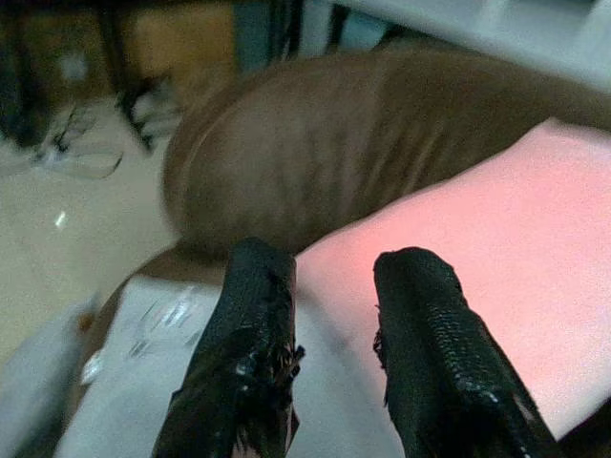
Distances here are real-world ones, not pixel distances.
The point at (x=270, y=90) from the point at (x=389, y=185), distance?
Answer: 21.8 cm
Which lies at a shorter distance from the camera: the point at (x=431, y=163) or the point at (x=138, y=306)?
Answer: the point at (x=138, y=306)
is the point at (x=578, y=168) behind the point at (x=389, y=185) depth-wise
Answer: no
